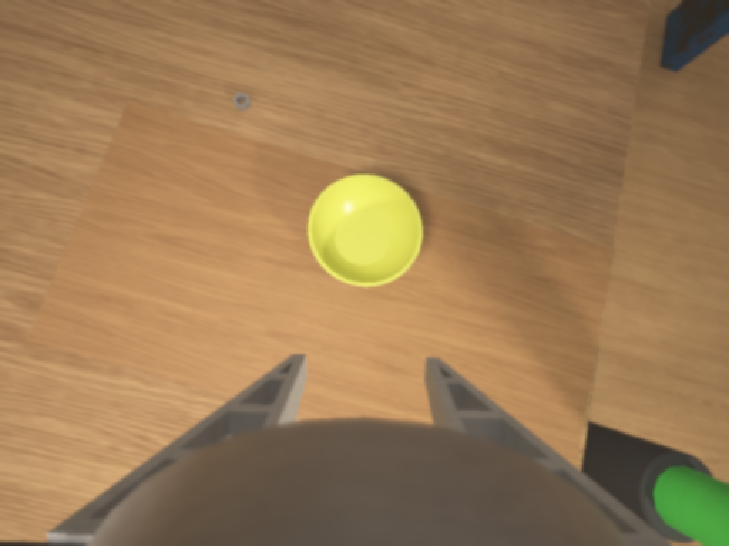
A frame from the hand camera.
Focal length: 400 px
camera depth of the nut at 239,98:
457 millimetres
the bowl at 365,231 depth from viewpoint:
447 millimetres
pixel 192,303 z-depth:
422 millimetres
pixel 20,250 z-depth:
414 millimetres
estimated 3D distance, the bowl at 365,231 to the nut at 239,98:
207 millimetres
